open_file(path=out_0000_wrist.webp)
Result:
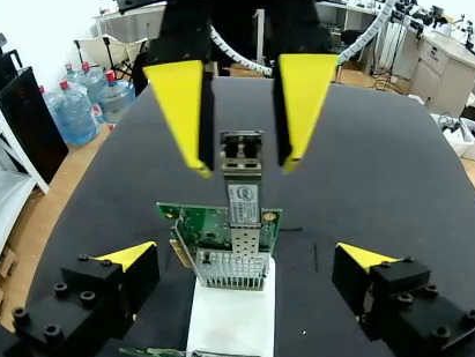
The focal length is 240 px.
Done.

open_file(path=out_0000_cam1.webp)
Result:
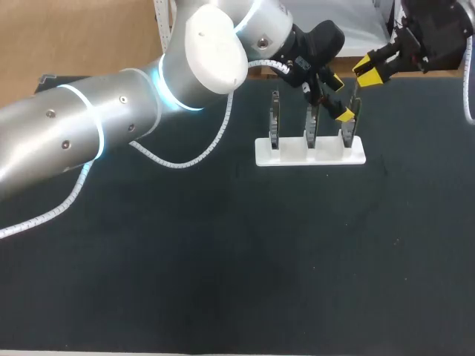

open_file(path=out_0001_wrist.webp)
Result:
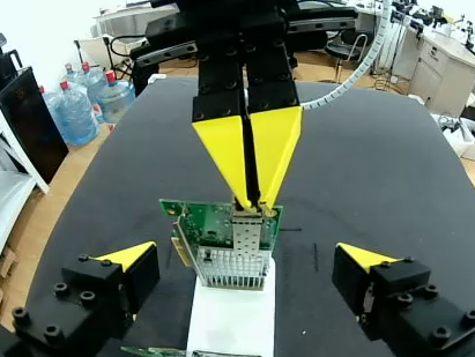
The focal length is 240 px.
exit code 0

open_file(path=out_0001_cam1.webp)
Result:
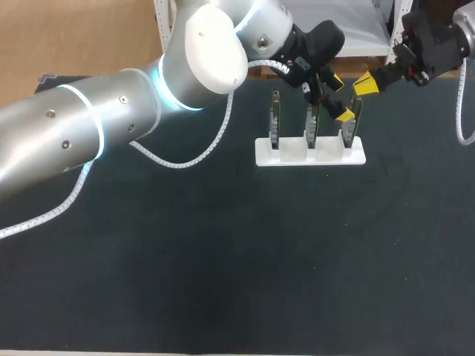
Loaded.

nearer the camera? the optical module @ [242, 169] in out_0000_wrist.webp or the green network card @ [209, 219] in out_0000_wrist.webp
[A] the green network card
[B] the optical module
[B]
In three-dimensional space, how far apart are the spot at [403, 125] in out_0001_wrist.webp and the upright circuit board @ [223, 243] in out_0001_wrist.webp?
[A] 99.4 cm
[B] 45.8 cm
[B]
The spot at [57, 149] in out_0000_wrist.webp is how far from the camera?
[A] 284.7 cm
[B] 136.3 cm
[B]
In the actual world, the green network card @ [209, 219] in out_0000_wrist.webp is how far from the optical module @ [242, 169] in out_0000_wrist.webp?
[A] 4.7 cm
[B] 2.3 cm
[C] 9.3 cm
[A]
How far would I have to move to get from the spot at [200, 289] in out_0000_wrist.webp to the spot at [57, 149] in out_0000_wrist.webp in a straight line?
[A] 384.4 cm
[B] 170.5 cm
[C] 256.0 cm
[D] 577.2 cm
[B]
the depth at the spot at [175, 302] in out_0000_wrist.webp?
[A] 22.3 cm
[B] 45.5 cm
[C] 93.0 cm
[A]
